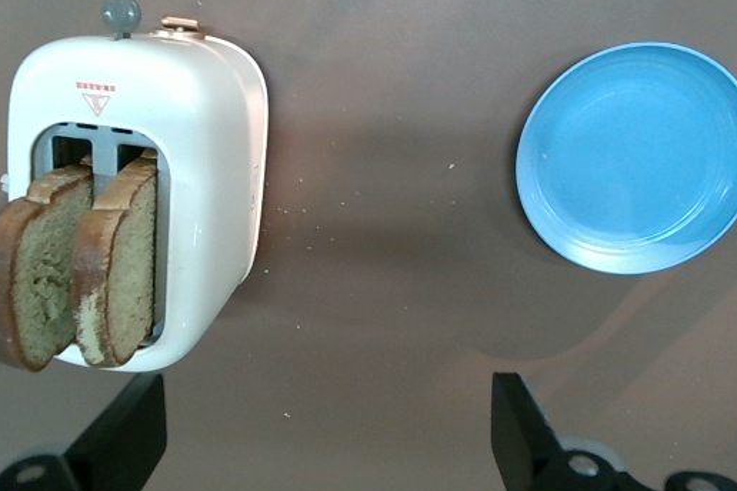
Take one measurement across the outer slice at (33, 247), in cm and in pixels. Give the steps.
Physical span ≈ 10.4 cm
Edges: (18, 365), (42, 177)
Span in pixels = √((42 - 18)² + (365 - 177)²) = 190 px
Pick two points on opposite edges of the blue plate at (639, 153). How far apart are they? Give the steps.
Physical span ≈ 20.0 cm
Edges: (638, 43), (638, 273)
Span in pixels = 273 - 43 = 230 px
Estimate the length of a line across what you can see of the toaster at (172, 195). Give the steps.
Physical span ≈ 21.5 cm
Edges: (75, 38), (232, 291)
Span in pixels = √((232 - 75)² + (291 - 38)²) = 298 px
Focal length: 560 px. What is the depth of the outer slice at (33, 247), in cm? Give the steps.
Depth = focal length · physical span / span in pixels = 560 · 10.4 / 190 = 30.7 cm
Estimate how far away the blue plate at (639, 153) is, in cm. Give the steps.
Depth = focal length · physical span / span in pixels = 560 · 20.0 / 230 = 48.7 cm
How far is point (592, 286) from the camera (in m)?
0.516
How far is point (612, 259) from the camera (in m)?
0.492
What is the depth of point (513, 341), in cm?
53.4
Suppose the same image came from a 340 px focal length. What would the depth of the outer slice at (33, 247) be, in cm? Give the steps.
Depth = focal length · physical span / span in pixels = 340 · 10.4 / 190 = 18.6 cm
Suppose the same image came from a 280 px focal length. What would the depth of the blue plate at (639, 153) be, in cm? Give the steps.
Depth = focal length · physical span / span in pixels = 280 · 20.0 / 230 = 24.3 cm
